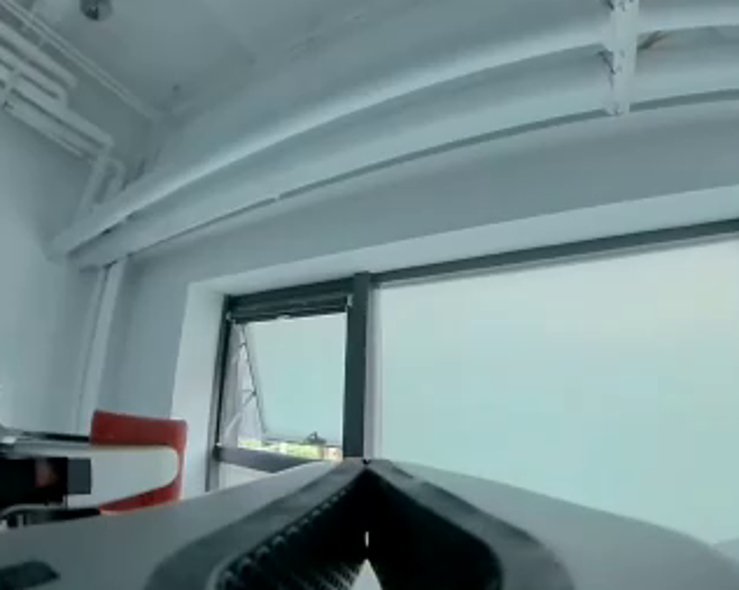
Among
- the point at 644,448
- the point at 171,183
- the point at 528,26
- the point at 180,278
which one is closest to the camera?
the point at 528,26

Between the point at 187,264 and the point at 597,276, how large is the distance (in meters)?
1.994

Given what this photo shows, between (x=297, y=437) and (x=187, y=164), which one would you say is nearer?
(x=187, y=164)

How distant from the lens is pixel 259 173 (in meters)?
1.233

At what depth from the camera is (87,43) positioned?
167.1cm

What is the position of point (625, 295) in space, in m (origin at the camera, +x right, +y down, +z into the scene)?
(0.959, 0.007, 1.157)

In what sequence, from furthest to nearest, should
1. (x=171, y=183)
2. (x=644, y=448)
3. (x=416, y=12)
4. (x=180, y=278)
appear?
(x=180, y=278)
(x=416, y=12)
(x=171, y=183)
(x=644, y=448)

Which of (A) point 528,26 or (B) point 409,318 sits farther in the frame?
(B) point 409,318

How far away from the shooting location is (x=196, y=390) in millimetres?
1732

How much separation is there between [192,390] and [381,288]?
1.121 meters

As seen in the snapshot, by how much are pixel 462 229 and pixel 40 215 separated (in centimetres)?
268.1

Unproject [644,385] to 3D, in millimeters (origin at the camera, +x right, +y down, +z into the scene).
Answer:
(973, 329, 1055)

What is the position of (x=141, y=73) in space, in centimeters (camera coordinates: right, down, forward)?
(-162.6, -156.7, 197.8)

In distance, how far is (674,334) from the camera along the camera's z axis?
1043mm

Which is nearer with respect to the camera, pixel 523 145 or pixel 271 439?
pixel 523 145

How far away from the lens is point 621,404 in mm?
1077

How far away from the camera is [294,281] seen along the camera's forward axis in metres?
1.736

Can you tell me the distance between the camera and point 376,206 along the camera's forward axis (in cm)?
134.6

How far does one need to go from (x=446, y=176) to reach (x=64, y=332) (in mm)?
2539

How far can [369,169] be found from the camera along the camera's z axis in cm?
126.3

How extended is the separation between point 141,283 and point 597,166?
2.488 metres

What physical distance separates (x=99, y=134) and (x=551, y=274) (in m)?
2.864

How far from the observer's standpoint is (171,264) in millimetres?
1926
